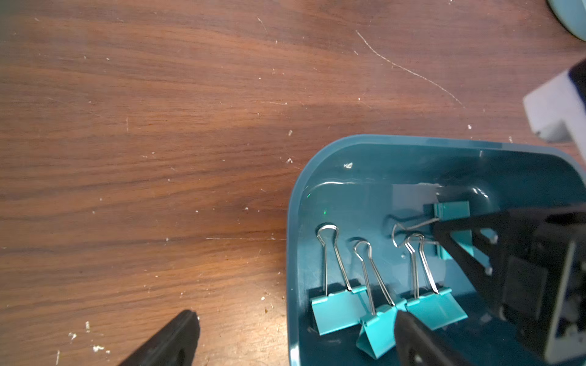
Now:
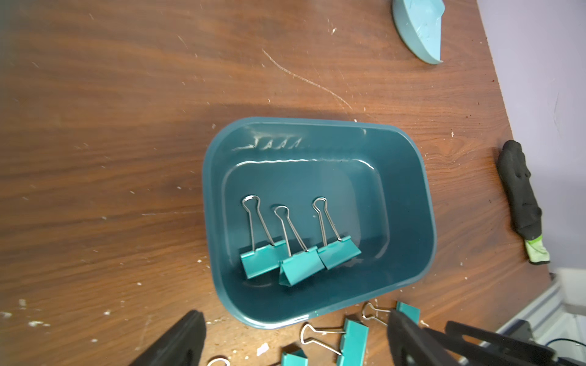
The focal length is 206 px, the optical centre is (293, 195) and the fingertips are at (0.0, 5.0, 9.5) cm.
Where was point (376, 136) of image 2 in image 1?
[515, 160]
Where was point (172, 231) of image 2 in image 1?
[236, 261]
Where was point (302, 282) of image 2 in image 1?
[388, 352]
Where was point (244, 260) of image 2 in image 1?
[316, 308]
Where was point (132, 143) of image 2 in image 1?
[200, 152]
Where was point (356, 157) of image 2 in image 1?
[467, 182]
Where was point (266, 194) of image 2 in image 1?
[345, 223]
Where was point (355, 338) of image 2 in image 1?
out of view
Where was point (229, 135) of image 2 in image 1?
[328, 157]
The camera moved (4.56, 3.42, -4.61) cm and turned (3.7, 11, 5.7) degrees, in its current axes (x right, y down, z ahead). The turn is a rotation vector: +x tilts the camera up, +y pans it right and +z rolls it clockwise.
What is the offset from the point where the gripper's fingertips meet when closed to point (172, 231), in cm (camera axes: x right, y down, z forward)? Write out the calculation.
Match in image 1: (236, 261)
Lens distortion: small
Corrected for the turn = (236, 261) rotated by (-3.7, -11, -5.7) degrees = (197, 290)
Shift in y = 290 - 231 = 59 px
Pixels from centre = 290 - 195 = 95 px
Depth = (focal length * move down - pixels from centre * move ahead) / shift = (206 * 3.42 - 95 * (-4.61)) / 59 = (704.52 - (-437.95)) / 59 = 1142.47 / 59 = 19.4 cm
Right of the camera ~ -11.4 cm
Down from the camera ~ 3.2 cm
From the fingertips = (right, down, depth) - fingertips = (-11.4, 3.2, 19.4) - (0.0, 5.0, 9.5) = (-11.4, -1.8, 9.9) cm
Is that point where the fingertips would close? no
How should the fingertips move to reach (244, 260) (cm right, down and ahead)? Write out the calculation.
Match in image 1: (316, 308)
Lens distortion: small
Corrected for the turn = (316, 308) rotated by (-3.7, -11, -5.7) degrees = (289, 324)
Shift in y = 324 - 260 = 64 px
Pixels from centre = 324 - 195 = 129 px
Depth = (focal length * move down - pixels from centre * move ahead) / shift = (206 * 3.42 - 129 * (-4.61)) / 64 = (704.52 - (-594.69)) / 64 = 1299.21 / 64 = 20.3 cm
Right of the camera ~ -4.7 cm
Down from the camera ~ 6.0 cm
From the fingertips = (right, down, depth) - fingertips = (-4.7, 6.0, 20.3) - (0.0, 5.0, 9.5) = (-4.7, 1.0, 10.8) cm
Is that point where the fingertips would close? no
